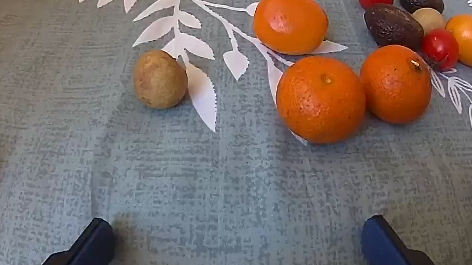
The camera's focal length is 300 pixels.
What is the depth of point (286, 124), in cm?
12.5
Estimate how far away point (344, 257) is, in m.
0.102
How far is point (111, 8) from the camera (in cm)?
20.0
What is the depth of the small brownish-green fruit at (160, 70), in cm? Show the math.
Real size ≈ 2.7 cm
Edges: (160, 50), (160, 108)
Size in the image = 108 − 50 = 58 px
Distance = focal length × real size / size in the image = 300 × 2.7 / 58 = 14.0 cm
